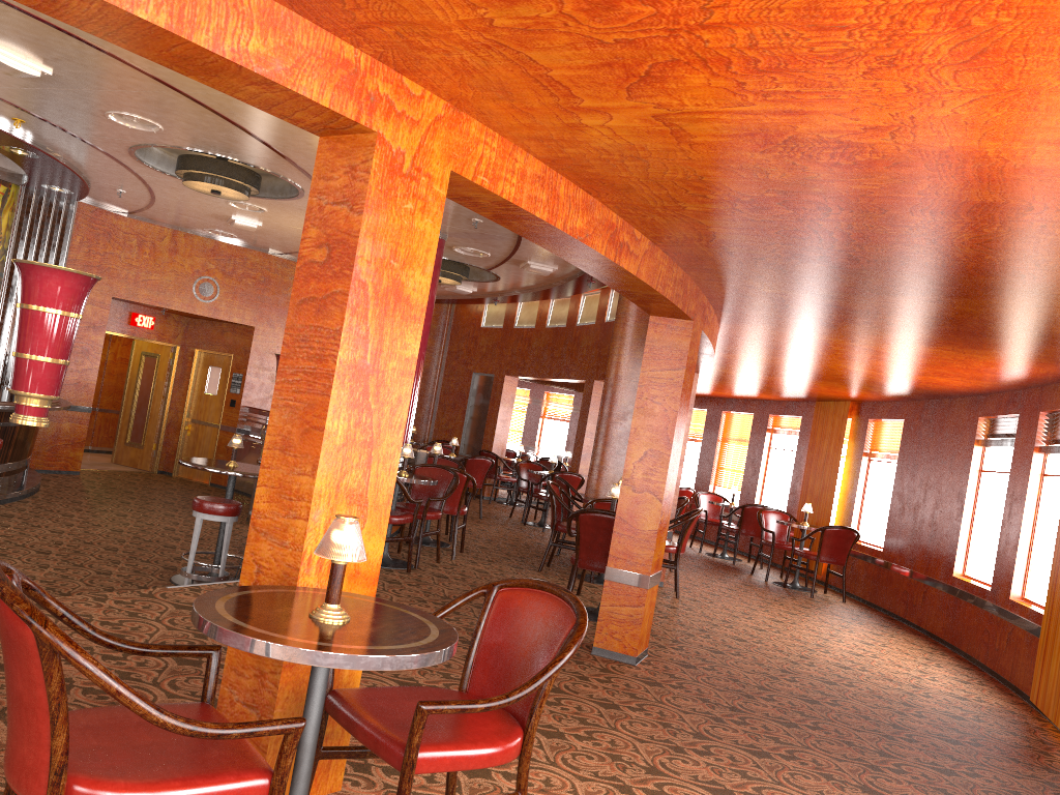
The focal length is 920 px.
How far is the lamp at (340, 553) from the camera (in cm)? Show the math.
Edges: (343, 514), (335, 626)
True size ≈ 27.5 cm
Size in the image = √((343 − 335)² + (626 − 514)²) = 112 px
Depth = focal length × true size ÷ size in the image = 920 × 27.5 ÷ 112 = 225.9 cm
